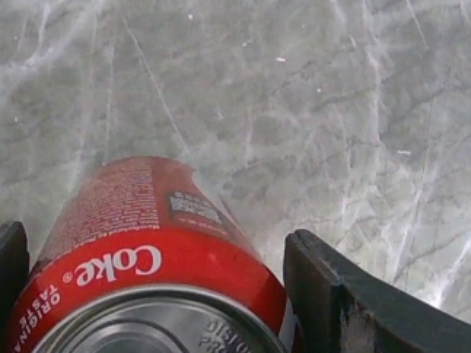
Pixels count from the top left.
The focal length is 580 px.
<question>the depth at the red Coke can near (145, 307)?</question>
<answer>From the lens, the red Coke can near (145, 307) is about 0.102 m away.</answer>
